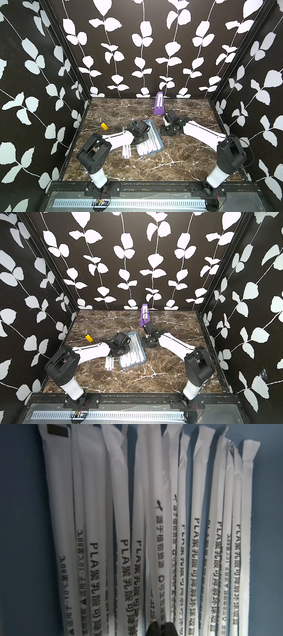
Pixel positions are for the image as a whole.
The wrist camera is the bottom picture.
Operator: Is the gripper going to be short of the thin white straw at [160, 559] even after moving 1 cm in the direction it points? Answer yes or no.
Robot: Yes
